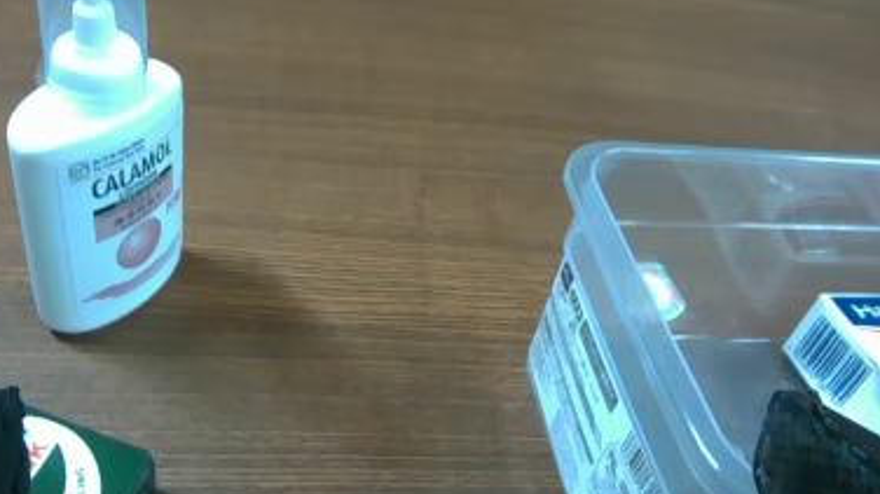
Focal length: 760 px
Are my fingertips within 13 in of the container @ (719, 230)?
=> yep
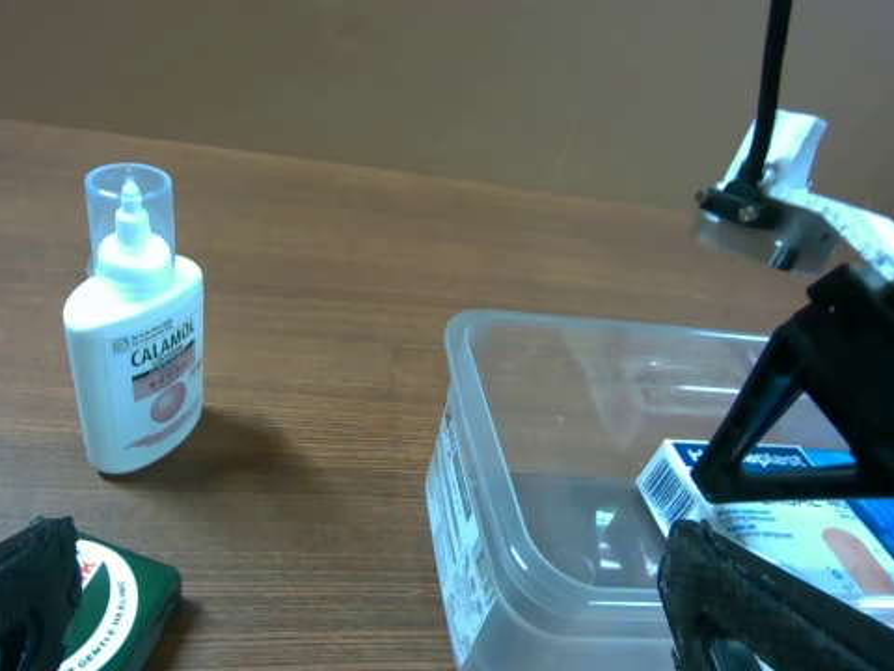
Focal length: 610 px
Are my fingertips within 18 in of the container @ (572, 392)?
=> yep
